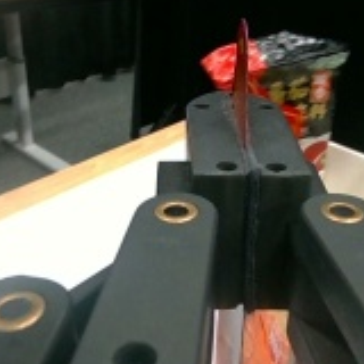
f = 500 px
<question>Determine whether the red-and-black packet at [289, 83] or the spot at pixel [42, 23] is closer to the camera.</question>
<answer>red-and-black packet at [289, 83]</answer>
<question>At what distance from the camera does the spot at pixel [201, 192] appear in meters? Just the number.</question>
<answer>0.09</answer>
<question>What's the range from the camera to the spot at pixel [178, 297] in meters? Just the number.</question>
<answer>0.06</answer>
